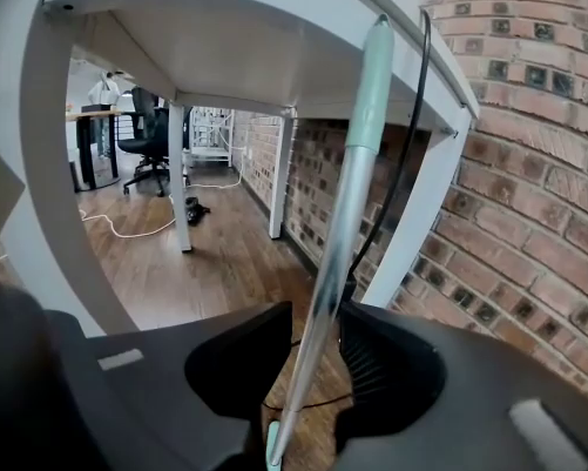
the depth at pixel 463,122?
175mm
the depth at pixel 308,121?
703mm
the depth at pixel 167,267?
762mm
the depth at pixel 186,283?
711mm
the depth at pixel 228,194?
1622mm
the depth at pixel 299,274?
868mm
